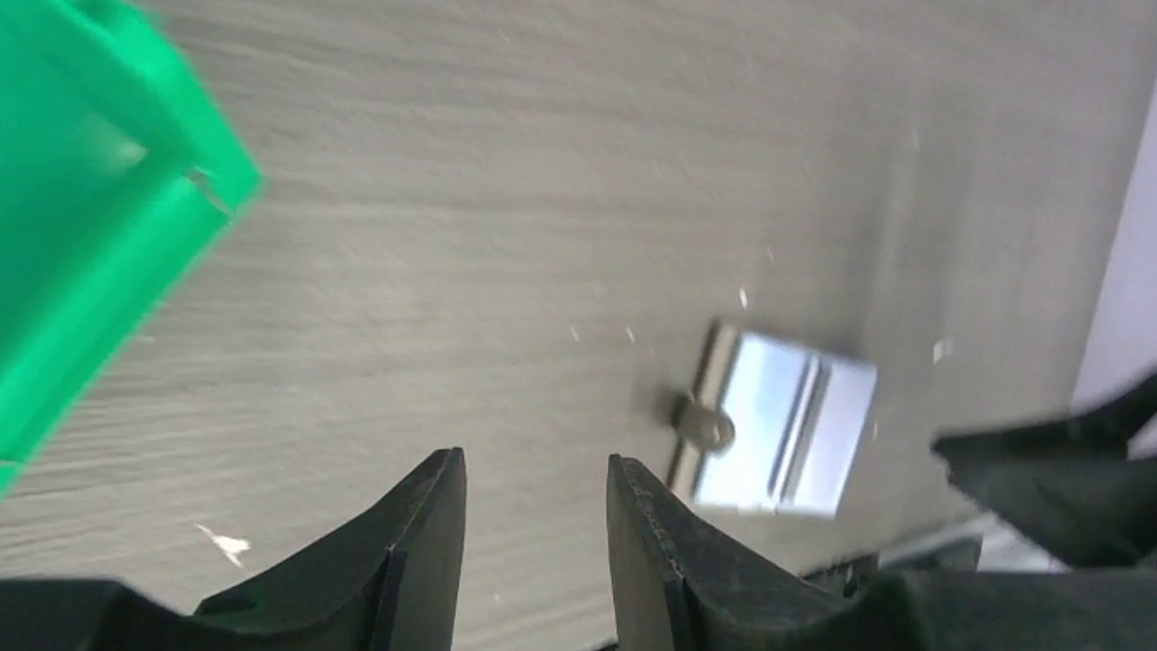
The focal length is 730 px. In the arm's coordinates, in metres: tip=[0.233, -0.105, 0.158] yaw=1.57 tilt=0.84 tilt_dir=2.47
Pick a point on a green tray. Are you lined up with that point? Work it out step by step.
Green tray: at (44, 175)
Going straight down, the gripper lands at: (303, 338)
Offset right in the picture ≈ -0.072 m
Offset up in the picture ≈ 0.057 m
Picture right, in the arm's axes = (cos(yaw), sin(yaw)) = (cos(1.57), sin(1.57)) = (0.001, 1.000)
Picture up, in the arm's axes = (-sin(yaw), cos(yaw)) = (-1.000, 0.001)
Move = offset right × picture right + offset up × picture up = -0.072 × (0.001, 1.000) + 0.057 × (-1.000, 0.001) = (-0.057, -0.072) m
New position = tip + move = (0.233, -0.105) + (-0.057, -0.072) = (0.176, -0.177) m
Distance to move = √((-0.057)² + (-0.072)²) = 0.092 m
Lined up (within 0.02 m)? 0.092 ≥ 0.02, so no
